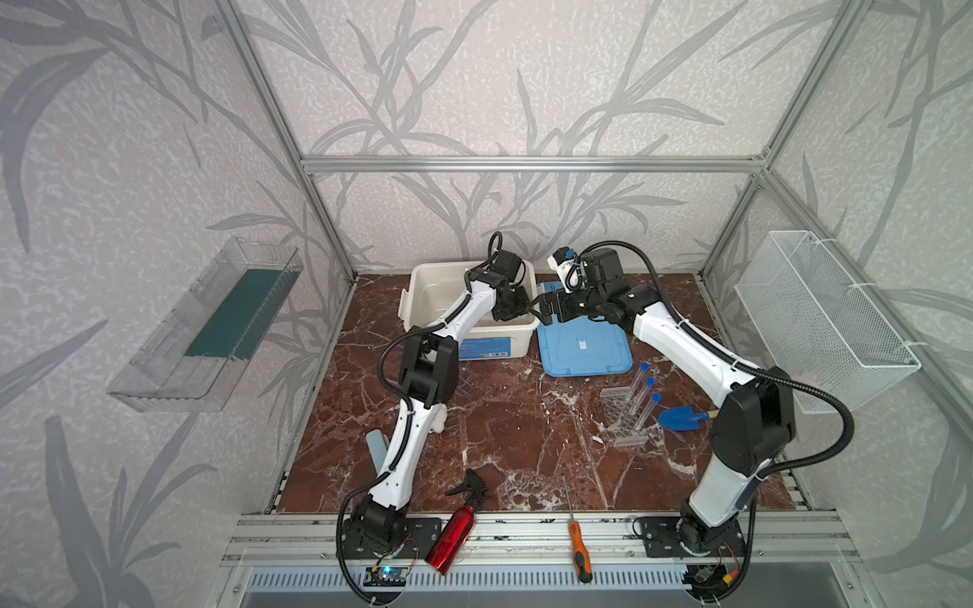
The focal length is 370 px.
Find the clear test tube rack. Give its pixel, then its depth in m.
(619, 421), 0.915 m
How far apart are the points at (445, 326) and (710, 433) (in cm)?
44.5
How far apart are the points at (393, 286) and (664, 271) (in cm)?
90.3
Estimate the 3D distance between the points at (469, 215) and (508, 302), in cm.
35.4
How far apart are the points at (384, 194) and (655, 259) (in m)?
0.88
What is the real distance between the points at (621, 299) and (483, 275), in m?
0.31
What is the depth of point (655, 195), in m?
1.07
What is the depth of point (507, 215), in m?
1.12
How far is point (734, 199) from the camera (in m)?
1.07
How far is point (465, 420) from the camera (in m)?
0.92
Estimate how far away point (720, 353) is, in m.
0.51
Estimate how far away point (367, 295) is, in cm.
118.1
